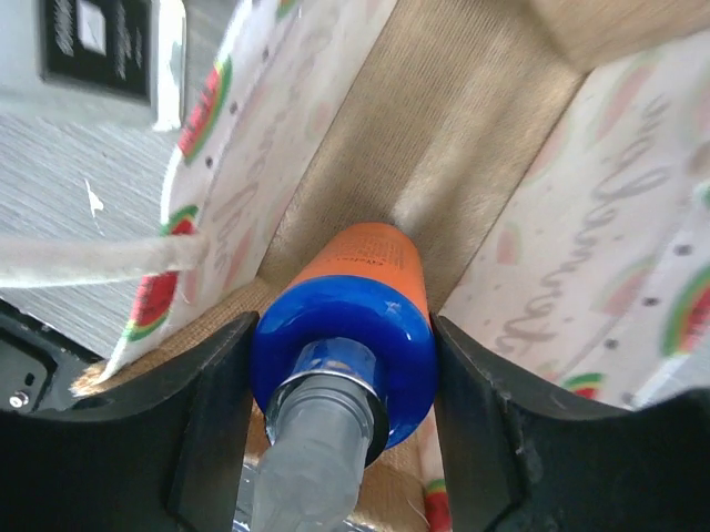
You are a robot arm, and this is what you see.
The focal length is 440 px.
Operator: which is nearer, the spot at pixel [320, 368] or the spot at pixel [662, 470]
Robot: The spot at pixel [662, 470].
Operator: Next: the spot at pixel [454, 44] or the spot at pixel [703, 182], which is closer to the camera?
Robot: The spot at pixel [703, 182].
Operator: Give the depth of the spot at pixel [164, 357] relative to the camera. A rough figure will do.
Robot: 16 centimeters.
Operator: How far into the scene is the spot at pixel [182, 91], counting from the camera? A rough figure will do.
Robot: 26 centimeters.
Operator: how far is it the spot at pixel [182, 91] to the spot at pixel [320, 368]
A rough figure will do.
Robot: 23 centimeters.
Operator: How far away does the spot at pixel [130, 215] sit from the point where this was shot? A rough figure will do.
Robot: 28 centimeters.
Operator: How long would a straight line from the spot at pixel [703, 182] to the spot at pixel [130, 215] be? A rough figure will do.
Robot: 29 centimeters.
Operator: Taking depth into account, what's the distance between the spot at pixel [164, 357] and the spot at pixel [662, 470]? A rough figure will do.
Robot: 15 centimeters.
